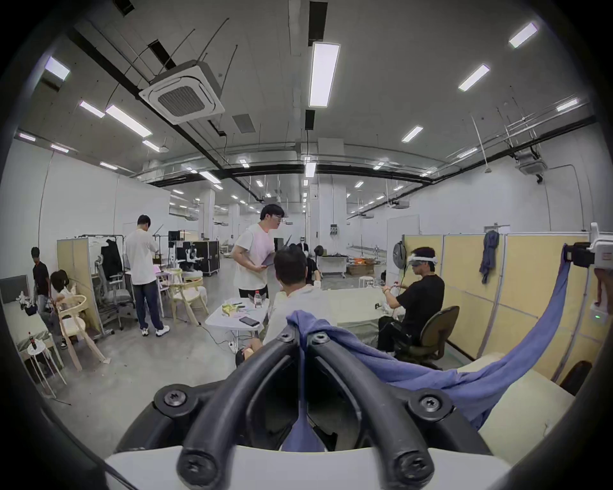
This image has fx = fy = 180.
Between the spot at [335, 118] and the spot at [317, 211], the more distant from the lens is the spot at [317, 211].
The distance from the camera to the spot at [367, 285] is 11.8 feet.
In this image, the depth of the spot at [342, 141] is roughly 20.5 feet.
The camera sees the spot at [208, 130] at a depth of 16.6 feet.
The distance between the camera and the spot at [191, 115] comes out to 6.4 feet.
The estimated depth of the spot at [199, 356] from the camera is 5.2 feet.
A straight line from the spot at [342, 141] to the spot at [367, 285] would be 18.2 feet long.
The direct distance between the spot at [335, 118] and the spot at [199, 356] works out to 22.3 feet.
